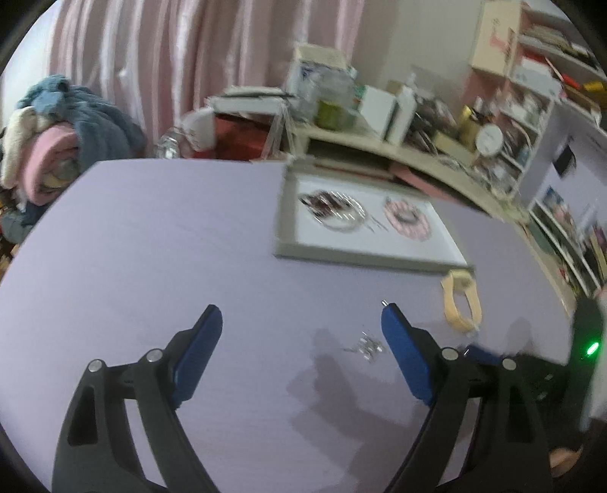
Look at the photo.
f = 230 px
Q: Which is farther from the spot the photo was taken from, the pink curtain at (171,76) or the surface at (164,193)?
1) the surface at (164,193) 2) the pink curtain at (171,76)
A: 2)
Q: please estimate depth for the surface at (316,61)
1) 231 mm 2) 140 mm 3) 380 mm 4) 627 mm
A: 4)
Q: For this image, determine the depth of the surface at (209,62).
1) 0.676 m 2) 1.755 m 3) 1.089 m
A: 1)
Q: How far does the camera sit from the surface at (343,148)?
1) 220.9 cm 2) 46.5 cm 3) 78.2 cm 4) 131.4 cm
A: 3)
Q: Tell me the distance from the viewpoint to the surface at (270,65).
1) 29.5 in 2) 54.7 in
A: 1)
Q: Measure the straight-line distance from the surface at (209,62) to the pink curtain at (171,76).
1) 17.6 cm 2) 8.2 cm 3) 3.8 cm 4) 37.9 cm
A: 1)
